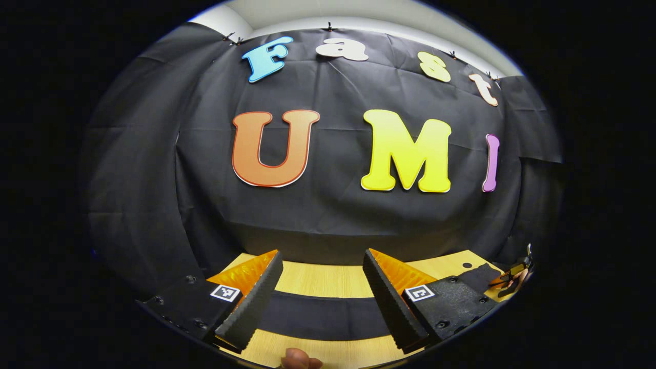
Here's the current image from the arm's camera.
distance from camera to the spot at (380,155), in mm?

Roughly 380 mm from the viewpoint.

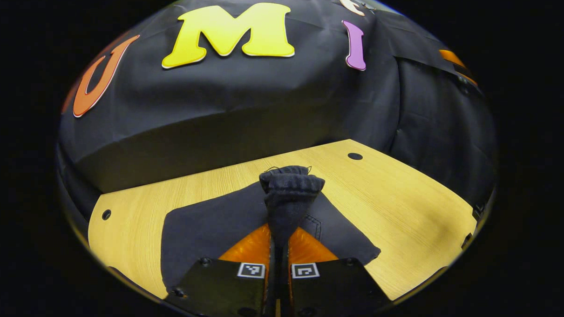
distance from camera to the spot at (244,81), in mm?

Roughly 300 mm from the viewpoint.

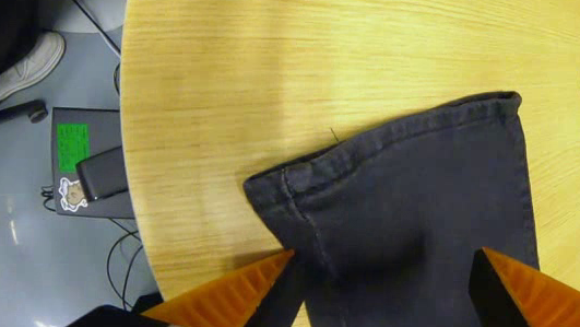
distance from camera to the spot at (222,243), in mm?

Roughly 159 mm from the viewpoint.

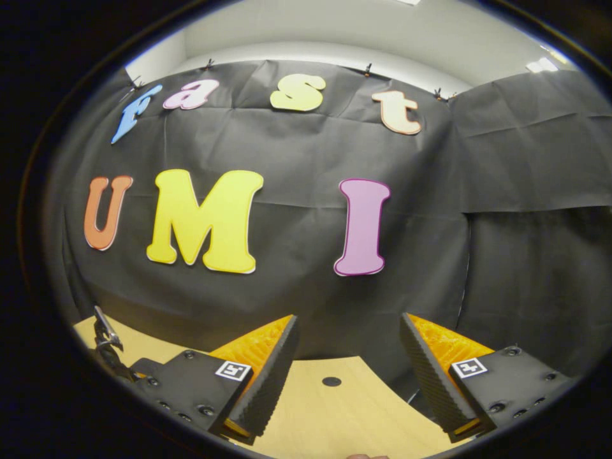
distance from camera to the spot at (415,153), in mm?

Roughly 633 mm from the viewpoint.

